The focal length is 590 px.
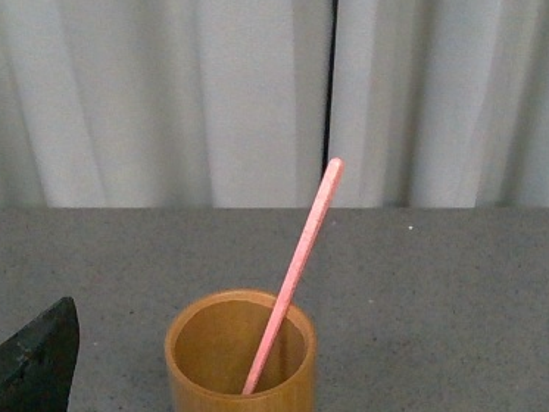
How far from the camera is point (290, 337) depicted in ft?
1.086

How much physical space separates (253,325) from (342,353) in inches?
6.15

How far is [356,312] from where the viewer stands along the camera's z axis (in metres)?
0.519

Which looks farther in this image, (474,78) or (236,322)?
(474,78)

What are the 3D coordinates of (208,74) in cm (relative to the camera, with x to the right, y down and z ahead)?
(-6.7, -13.3, 58.6)

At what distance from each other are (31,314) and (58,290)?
0.035 meters

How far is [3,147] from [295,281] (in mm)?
491

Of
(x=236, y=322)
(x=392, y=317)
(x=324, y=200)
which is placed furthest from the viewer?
(x=392, y=317)

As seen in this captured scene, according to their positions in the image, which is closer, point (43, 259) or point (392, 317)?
point (392, 317)

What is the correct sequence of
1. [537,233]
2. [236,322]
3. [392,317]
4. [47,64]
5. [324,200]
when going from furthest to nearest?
[537,233] > [47,64] > [392,317] > [236,322] > [324,200]

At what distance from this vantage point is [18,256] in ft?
1.933

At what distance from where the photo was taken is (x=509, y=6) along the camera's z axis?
1.776 feet

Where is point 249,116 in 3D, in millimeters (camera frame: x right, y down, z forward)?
(-26, -93, 607)

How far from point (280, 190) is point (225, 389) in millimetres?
320

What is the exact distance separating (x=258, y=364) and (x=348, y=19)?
353mm

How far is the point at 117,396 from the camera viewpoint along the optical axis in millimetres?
439

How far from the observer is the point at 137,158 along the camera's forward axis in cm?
64.5

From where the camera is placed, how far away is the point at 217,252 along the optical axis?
594 millimetres

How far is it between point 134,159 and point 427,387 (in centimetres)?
38.3

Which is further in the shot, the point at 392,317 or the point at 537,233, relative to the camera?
the point at 537,233

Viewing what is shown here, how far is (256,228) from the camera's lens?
631 millimetres

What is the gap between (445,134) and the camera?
628 mm

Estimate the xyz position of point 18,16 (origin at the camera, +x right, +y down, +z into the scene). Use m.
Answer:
(-0.246, -0.182, 0.549)
